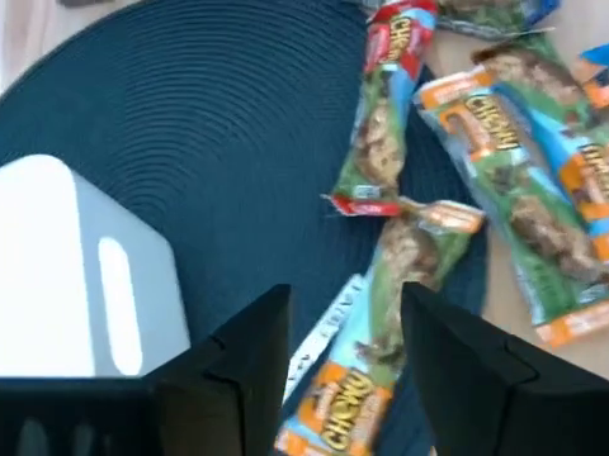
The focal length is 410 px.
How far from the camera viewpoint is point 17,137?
0.31m

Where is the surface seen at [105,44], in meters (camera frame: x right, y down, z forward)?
(-0.150, -0.139, 0.312)

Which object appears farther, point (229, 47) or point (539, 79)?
point (229, 47)

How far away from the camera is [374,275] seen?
7.28 inches

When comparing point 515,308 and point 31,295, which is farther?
point 515,308

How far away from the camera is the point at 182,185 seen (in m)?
0.25

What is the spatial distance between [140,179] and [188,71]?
82 mm

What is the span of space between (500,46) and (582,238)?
0.11 meters

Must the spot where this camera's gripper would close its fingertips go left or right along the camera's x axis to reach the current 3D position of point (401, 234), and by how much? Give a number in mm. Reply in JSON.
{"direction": "right", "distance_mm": 32}

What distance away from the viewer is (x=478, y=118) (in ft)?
0.65

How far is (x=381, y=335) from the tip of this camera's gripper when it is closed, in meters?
0.07

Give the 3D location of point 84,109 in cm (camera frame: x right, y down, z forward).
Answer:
(-15.8, -8.5, 29.6)

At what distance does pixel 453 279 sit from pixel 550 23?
0.497 feet

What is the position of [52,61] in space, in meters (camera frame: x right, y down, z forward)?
(-0.197, -0.131, 0.323)

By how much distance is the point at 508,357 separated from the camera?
0.07 meters

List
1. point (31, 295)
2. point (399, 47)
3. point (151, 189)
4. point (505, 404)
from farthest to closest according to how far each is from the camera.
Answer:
point (151, 189), point (399, 47), point (31, 295), point (505, 404)

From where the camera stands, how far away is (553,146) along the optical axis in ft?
0.60

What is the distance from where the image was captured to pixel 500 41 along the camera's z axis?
0.723ft

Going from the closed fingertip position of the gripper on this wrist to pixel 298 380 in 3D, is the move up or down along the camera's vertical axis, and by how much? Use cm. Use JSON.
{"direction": "down", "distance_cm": 5.4}

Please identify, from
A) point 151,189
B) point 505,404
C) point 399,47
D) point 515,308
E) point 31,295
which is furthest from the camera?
point 151,189

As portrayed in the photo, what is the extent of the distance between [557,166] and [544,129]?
0.02 metres

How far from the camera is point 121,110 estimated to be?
28.6 cm

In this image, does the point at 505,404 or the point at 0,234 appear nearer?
the point at 505,404

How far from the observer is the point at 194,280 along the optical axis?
231mm

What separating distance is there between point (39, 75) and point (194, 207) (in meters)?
0.19

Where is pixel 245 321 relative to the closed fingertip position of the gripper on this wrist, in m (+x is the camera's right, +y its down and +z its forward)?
(-0.023, -0.002, -0.028)

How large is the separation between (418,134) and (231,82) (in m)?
0.12
